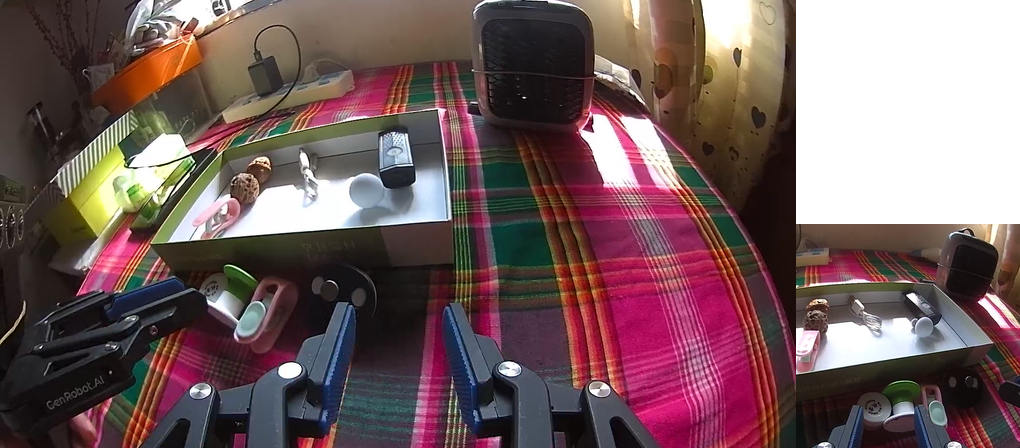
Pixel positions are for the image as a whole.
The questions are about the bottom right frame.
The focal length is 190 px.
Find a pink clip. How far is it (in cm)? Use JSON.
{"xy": [807, 350], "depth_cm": 15.7}
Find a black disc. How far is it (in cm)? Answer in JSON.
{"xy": [962, 390], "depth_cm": 17.5}
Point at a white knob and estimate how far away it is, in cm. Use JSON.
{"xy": [924, 328], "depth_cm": 22.9}
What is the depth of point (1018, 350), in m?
0.277
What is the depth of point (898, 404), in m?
0.143
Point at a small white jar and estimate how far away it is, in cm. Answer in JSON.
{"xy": [874, 410], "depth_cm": 14.1}
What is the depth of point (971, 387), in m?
0.178
